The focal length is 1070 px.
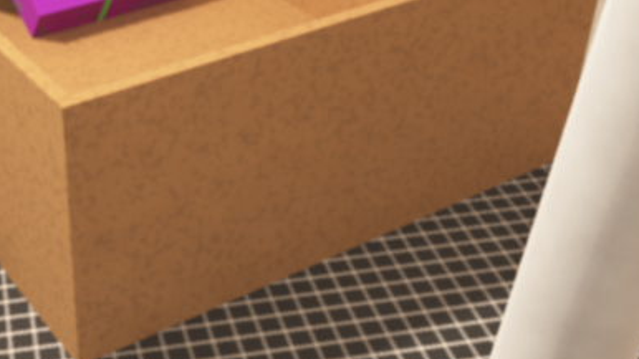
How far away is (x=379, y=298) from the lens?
2.191 ft

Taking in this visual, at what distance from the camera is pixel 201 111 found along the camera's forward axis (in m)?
0.561

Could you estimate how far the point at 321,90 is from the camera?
61.4 centimetres

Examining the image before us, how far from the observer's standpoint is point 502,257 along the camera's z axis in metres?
0.712

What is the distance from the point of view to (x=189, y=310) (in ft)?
2.078

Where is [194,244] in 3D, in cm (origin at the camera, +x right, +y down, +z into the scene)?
(-7.1, 3.7, 60.8)

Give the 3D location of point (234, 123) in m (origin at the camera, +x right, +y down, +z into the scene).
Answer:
(-0.046, -0.031, 0.581)

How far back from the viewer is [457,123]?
2.340ft

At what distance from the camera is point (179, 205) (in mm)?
585

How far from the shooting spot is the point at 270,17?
975 mm

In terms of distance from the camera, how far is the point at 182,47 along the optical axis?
0.916 metres
